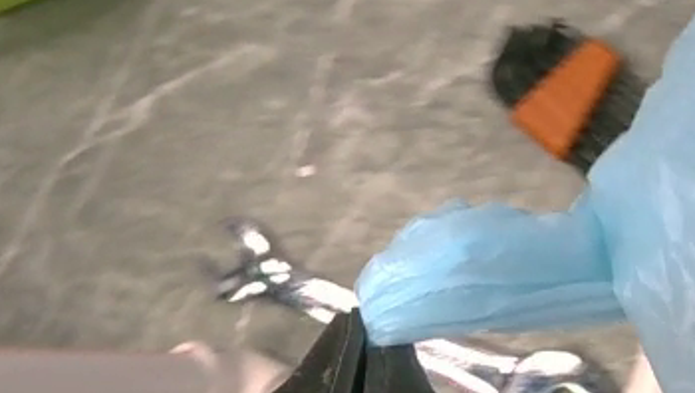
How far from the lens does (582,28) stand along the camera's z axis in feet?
1.245

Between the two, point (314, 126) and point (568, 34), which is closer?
point (568, 34)

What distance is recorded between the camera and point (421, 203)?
405 millimetres

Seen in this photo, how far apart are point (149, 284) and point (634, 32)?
0.285 metres

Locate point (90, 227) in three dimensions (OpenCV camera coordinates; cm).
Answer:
(-14.8, 1.8, 50.9)

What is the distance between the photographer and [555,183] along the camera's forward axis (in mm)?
375

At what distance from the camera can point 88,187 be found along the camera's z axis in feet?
1.691

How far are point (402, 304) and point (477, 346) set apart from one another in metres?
0.253

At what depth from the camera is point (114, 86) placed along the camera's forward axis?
1.698 feet

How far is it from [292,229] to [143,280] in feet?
0.330

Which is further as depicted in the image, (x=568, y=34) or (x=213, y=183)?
(x=213, y=183)

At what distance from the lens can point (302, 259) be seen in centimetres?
43.3

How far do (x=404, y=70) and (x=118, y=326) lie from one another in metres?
0.215

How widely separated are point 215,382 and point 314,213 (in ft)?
0.314

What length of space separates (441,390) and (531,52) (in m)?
0.155

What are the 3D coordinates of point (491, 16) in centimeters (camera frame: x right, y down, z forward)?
(6.8, -8.4, 40.3)

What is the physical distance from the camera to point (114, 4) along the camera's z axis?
1.736ft

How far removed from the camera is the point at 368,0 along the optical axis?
0.438 metres

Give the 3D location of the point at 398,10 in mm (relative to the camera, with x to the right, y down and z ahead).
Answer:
(26, -92, 428)

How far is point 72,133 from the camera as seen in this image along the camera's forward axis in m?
0.529

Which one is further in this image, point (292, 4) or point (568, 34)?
point (292, 4)
